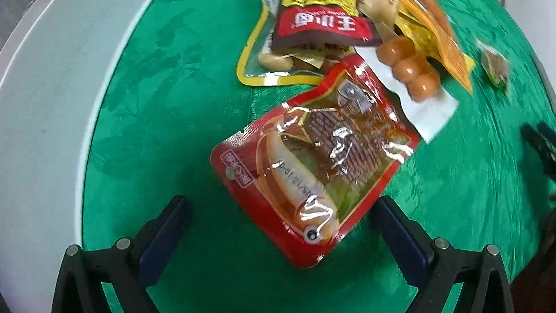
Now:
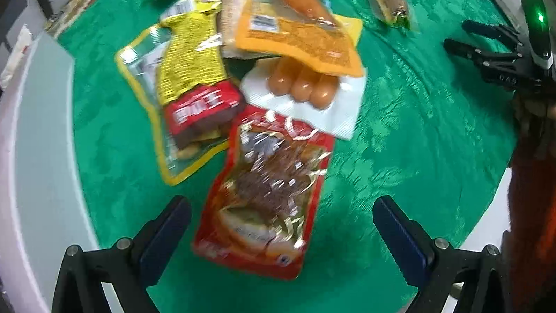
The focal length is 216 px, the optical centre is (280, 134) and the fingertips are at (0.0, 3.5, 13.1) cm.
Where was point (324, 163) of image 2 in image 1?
[404, 154]
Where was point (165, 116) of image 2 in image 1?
[278, 18]
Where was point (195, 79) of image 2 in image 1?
out of view
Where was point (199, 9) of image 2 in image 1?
out of view
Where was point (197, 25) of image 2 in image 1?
out of view
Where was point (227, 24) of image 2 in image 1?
out of view
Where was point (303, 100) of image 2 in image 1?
[402, 81]
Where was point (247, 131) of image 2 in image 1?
[348, 77]
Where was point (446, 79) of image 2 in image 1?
[514, 156]
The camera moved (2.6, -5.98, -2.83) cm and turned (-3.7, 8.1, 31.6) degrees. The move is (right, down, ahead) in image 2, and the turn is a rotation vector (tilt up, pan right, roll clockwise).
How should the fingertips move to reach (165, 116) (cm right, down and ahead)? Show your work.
In image 1: (278, 18)
Lens distortion: too large to triangulate
Depth ≈ 16.6 cm
Right of the camera ≈ -9.8 cm
Down from the camera ≈ -1.5 cm
From the fingertips = (right, down, depth) - fingertips = (-9.8, -1.5, 16.6) - (0.0, 3.5, 13.1) = (-9.8, -5.0, 3.5) cm
Is that point where the fingertips would close? no
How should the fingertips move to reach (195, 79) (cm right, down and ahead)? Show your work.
In image 1: out of view, so can't triangulate
Depth ≈ 16.3 cm
Right of the camera ≈ -6.9 cm
Down from the camera ≈ -4.5 cm
From the fingertips = (right, down, depth) - fingertips = (-6.9, -4.5, 16.3) - (0.0, 3.5, 13.1) = (-6.9, -8.0, 3.2) cm
Is that point where the fingertips would close? no
